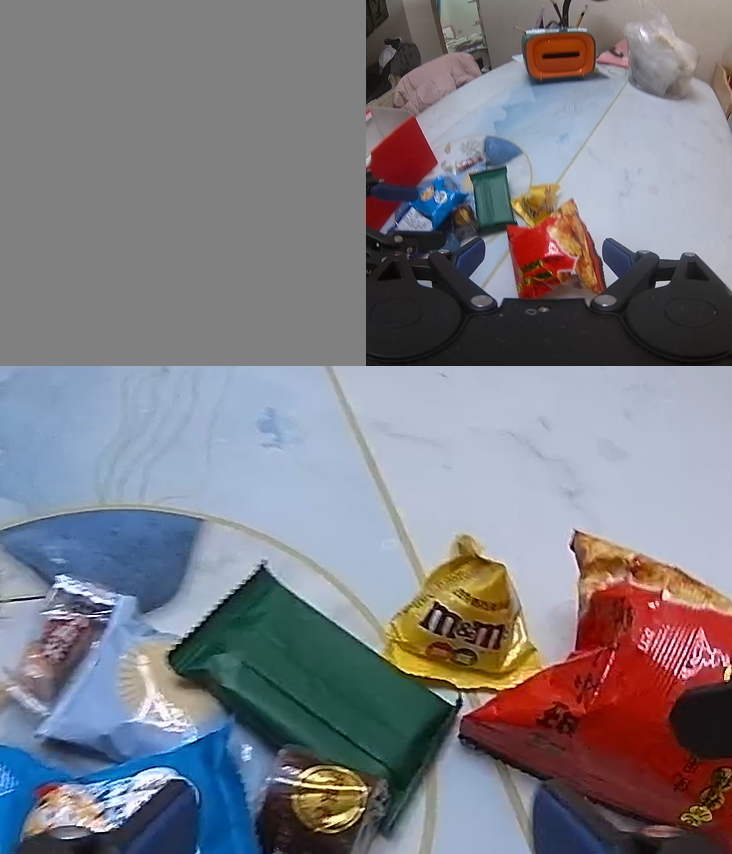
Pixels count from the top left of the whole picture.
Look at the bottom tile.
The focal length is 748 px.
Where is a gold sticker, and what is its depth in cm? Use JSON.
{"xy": [319, 814], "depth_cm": 20.0}
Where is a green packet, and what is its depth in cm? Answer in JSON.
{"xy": [314, 694], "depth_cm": 23.6}
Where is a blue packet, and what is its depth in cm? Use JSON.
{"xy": [224, 829], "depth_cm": 19.2}
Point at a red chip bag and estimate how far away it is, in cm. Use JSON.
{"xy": [623, 699], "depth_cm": 20.9}
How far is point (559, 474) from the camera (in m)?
0.359
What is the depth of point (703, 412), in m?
0.416
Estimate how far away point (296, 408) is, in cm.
37.9
